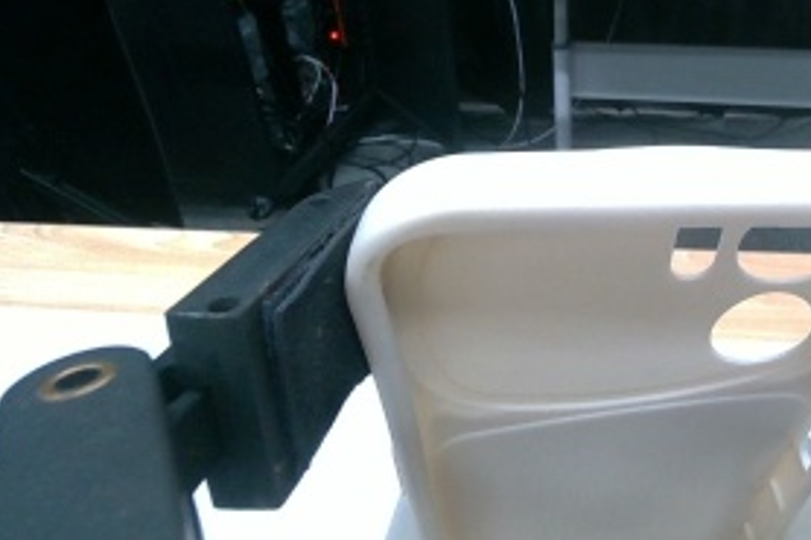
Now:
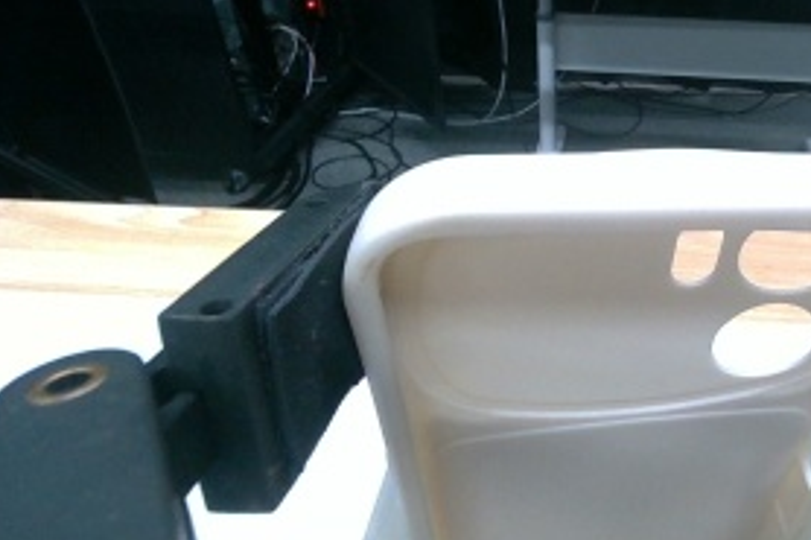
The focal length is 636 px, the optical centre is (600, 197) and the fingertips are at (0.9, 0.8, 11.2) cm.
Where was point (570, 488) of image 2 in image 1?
[574, 481]
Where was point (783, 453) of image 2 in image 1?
[778, 437]
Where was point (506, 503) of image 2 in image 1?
[508, 498]
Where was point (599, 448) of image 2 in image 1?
[597, 437]
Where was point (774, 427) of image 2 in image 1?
[770, 412]
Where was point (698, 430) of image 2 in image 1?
[695, 416]
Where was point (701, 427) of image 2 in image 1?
[698, 413]
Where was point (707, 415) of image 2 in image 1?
[704, 402]
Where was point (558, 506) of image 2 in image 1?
[564, 498]
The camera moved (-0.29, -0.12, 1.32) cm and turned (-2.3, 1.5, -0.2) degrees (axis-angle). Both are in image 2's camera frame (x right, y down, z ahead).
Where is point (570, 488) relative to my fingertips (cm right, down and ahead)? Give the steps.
Same point in image 1: (574, 481)
Lens distortion: small
With the camera's turn undone = (574, 481) rotated by (2.3, -1.5, 0.2) degrees = (557, 451)
Parallax in y = 451 - 488 = -37 px
Pixels from centre = 451 - 197 = 254 px
Depth = (focal length · move down - pixels from centre · move ahead) / parallax = (636 · (-0.12) - 254 · 1.32) / (-37) = (-76.32 - 335.28) / (-37) = -411.6 / (-37) = 11.1 cm
Right of the camera = (x - centre x) · depth / focal length = (570 - 600) · 11.1 / 636 = -0.5 cm
Down from the camera = (y - centre y) · depth / focal length = (488 - 197) · 11.1 / 636 = 5.1 cm
Offset = (right, down, depth) - fingertips = (-0.5, 5.1, 11.1) - (0.9, 0.8, 11.2) = (-1.4, 4.3, -0.1) cm
Between the fingers? no
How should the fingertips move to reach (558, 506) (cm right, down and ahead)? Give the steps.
Same point in image 1: (564, 498)
Lens distortion: small
With the camera's turn undone = (564, 498) rotated by (2.3, -1.5, 0.2) degrees = (547, 468)
Parallax in y = 468 - 506 = -38 px
Pixels from centre = 468 - 197 = 271 px
Depth = (focal length · move down - pixels from centre · move ahead) / parallax = (636 · (-0.12) - 271 · 1.32) / (-38) = (-76.32 - 357.72) / (-38) = -434.04 / (-38) = 11.4 cm
Right of the camera = (x - centre x) · depth / focal length = (558 - 600) · 11.4 / 636 = -0.8 cm
Down from the camera = (y - centre y) · depth / focal length = (506 - 197) · 11.4 / 636 = 5.5 cm
Offset = (right, down, depth) - fingertips = (-0.8, 5.5, 11.4) - (0.9, 0.8, 11.2) = (-1.7, 4.7, 0.2) cm
Between the fingers? no
